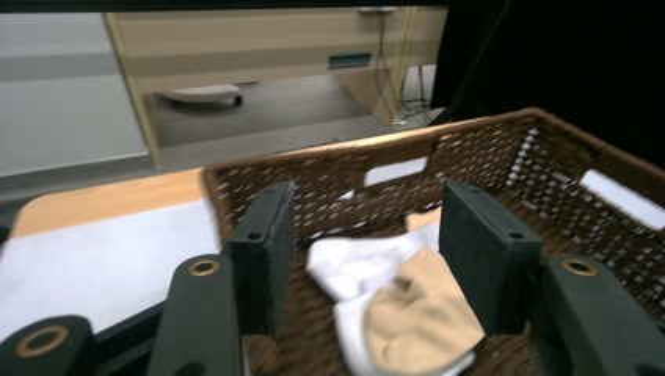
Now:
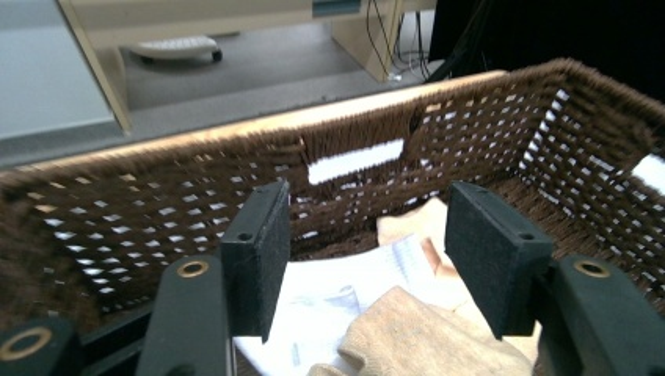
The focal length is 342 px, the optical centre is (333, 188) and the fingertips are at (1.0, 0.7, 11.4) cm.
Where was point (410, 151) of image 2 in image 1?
[430, 166]
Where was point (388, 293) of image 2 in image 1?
[422, 249]
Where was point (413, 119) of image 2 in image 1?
[433, 144]
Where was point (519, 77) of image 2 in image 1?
[502, 118]
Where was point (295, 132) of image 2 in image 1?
[362, 148]
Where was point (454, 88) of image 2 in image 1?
[459, 124]
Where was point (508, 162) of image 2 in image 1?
[499, 180]
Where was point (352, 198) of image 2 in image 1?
[391, 197]
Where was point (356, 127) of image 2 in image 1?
[398, 147]
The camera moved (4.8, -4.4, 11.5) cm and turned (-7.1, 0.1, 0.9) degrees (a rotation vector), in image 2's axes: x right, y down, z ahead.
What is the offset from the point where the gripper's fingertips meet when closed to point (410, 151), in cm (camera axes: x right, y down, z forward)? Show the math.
In image 1: (430, 166)
Lens distortion: small
Without the rotation = (430, 166) rotated by (7.1, -0.1, -0.9) degrees = (430, 121)
Parallax in y = 121 − 151 = -30 px
Pixels from centre = 121 − 188 = -67 px
Depth = (focal length × move down − pixels from centre × move ahead) / parallax = (342 × (-4.4) − (-67) × 11.5) / (-30) = (-1504.8 − (-770.5)) / (-30) = -734.3 / (-30) = 24.5 cm
Right of the camera = (x − centre x) × depth / focal length = (410 − 333) × 24.5 / 342 = 5.5 cm
Down from the camera = (y − centre y) × depth / focal length = (151 − 188) × 24.5 / 342 = -2.7 cm
From the fingertips = (right, down, depth) − fingertips = (5.5, -2.7, 24.5) − (1.0, 0.7, 11.4) = (4.5, -3.4, 13.1) cm
Between the fingers? no
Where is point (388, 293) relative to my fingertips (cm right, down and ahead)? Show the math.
In image 1: (422, 249)
Lens distortion: small
Without the rotation = (422, 249) rotated by (7.1, -0.1, -0.9) degrees = (421, 205)
Parallax in y = 205 − 293 = -88 px
Pixels from centre = 205 − 188 = 17 px
Depth = (focal length × move down − pixels from centre × move ahead) / parallax = (342 × (-4.4) − 17 × 11.5) / (-88) = (-1504.8 − 195.5) / (-88) = -1700.3 / (-88) = 19.3 cm
Right of the camera = (x − centre x) × depth / focal length = (388 − 333) × 19.3 / 342 = 3.1 cm
Down from the camera = (y − centre y) × depth / focal length = (293 − 188) × 19.3 / 342 = 5.9 cm
From the fingertips = (right, down, depth) − fingertips = (3.1, 5.9, 19.3) − (1.0, 0.7, 11.4) = (2.1, 5.2, 7.9) cm
Between the fingers? no
